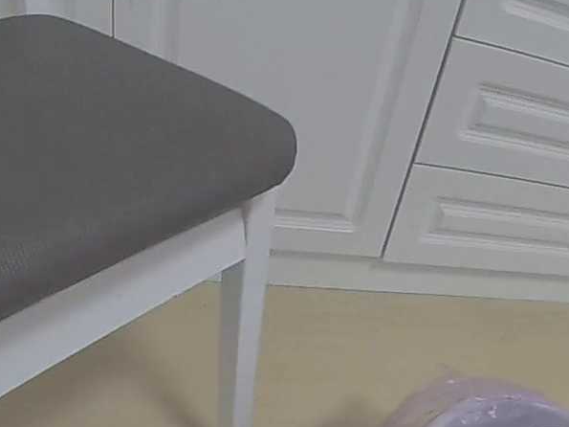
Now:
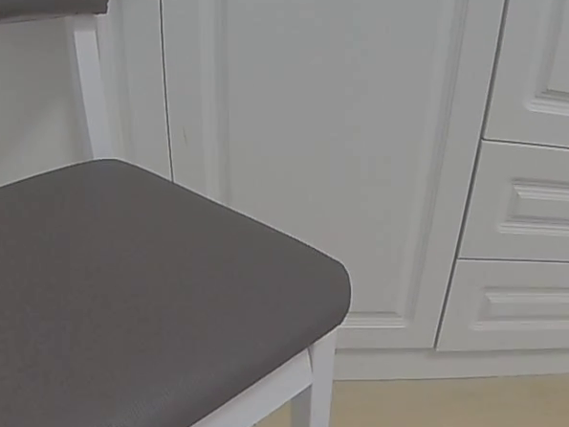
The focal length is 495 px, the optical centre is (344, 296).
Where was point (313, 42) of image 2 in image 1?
out of view
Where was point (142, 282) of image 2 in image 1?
[59, 121]
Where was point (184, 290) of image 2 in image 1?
[105, 130]
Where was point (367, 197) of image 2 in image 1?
[324, 85]
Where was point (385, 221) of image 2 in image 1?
[341, 114]
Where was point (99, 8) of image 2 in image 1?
out of view
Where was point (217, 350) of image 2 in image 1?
[134, 189]
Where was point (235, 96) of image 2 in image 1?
out of view
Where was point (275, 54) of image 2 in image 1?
out of view
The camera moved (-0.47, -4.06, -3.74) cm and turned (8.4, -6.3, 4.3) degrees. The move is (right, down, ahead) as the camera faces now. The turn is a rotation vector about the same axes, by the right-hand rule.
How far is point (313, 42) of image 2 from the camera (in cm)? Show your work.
In image 1: out of view, so can't triangulate
Depth: about 53.6 cm
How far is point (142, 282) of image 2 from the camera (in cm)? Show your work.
In image 1: (59, 121)
Lens distortion: too large to triangulate
Depth: about 31.7 cm
